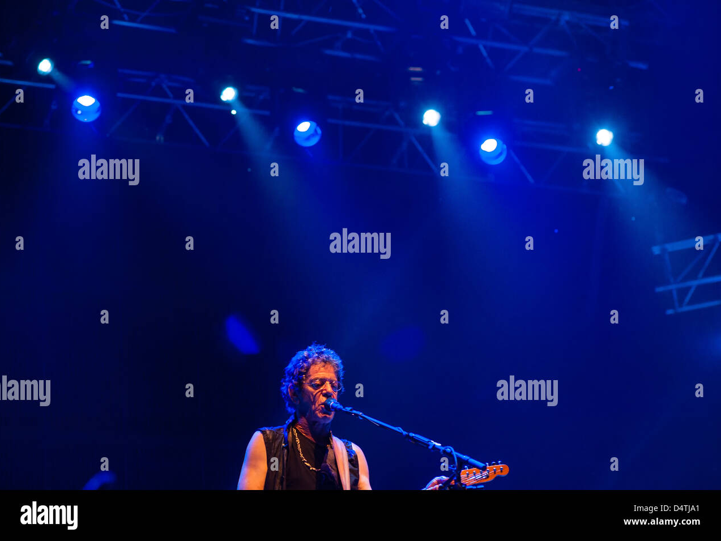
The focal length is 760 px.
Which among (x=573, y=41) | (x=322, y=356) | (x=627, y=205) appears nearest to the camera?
(x=322, y=356)

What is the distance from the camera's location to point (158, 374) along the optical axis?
672cm

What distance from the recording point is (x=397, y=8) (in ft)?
19.2

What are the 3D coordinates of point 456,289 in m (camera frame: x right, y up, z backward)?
(0.94, -0.18, -7.50)

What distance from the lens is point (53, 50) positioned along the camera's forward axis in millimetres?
5347

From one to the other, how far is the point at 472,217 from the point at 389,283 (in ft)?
3.51

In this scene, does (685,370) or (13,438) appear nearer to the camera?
(13,438)

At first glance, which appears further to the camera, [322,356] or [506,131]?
[506,131]

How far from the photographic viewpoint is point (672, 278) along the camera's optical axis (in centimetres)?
756

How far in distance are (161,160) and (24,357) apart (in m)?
2.08

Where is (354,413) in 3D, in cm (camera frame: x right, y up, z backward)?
(-2, -59, -315)

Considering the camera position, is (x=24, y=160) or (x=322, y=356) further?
(x=24, y=160)

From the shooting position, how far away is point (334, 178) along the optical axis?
286 inches

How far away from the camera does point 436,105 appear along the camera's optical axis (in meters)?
6.11

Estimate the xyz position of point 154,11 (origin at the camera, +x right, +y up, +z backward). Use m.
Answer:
(-1.55, 1.96, -5.73)

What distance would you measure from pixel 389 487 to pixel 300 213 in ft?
8.78

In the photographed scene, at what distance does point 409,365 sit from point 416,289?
2.43ft

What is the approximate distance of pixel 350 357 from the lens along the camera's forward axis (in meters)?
7.12

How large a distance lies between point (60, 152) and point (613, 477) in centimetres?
590

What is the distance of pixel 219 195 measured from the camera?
704cm

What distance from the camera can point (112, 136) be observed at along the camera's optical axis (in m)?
6.39

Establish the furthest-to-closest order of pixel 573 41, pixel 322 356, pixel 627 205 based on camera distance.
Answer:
pixel 627 205
pixel 573 41
pixel 322 356

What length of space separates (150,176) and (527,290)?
3.80m
